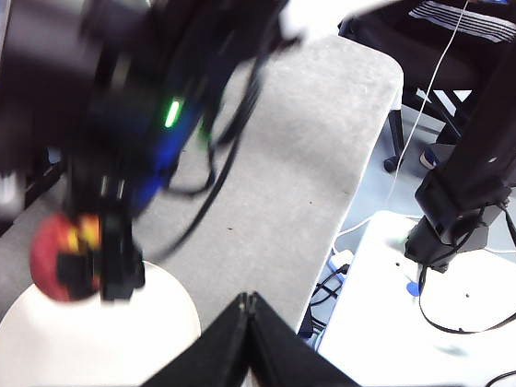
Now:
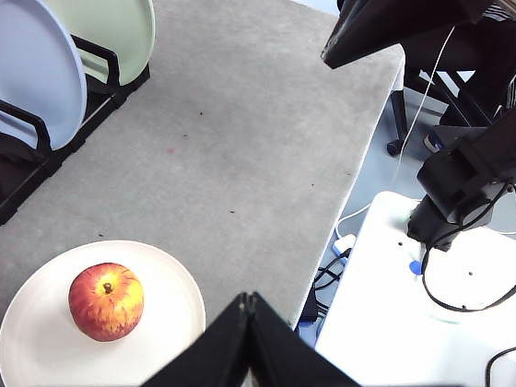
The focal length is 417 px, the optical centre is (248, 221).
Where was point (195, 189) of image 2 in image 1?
[193, 205]
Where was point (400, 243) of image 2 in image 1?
[397, 264]
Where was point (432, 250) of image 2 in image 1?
[429, 270]
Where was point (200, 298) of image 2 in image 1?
[196, 315]
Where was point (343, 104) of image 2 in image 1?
[342, 123]
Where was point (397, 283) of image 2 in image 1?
[395, 304]
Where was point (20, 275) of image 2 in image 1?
[14, 290]
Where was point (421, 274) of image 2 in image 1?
[418, 295]
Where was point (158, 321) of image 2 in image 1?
[152, 339]
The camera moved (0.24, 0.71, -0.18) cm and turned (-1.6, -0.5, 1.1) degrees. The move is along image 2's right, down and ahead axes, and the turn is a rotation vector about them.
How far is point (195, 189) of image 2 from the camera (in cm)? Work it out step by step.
Same point in image 1: (193, 205)
Lens distortion: small
Without the rotation = (193, 205) rotated by (1.6, 0.5, -1.1) degrees = (196, 194)
Parallax in y = 194 - 189 = 5 px, too small to triangulate
Depth ~ 56.2 cm
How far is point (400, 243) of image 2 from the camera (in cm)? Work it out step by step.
Same point in image 1: (397, 264)
Lens distortion: small
Without the rotation = (397, 264) rotated by (1.6, 0.5, -1.1) degrees = (401, 249)
Parallax in y = 249 - 243 = 6 px, too small to triangulate
Depth ~ 54.9 cm
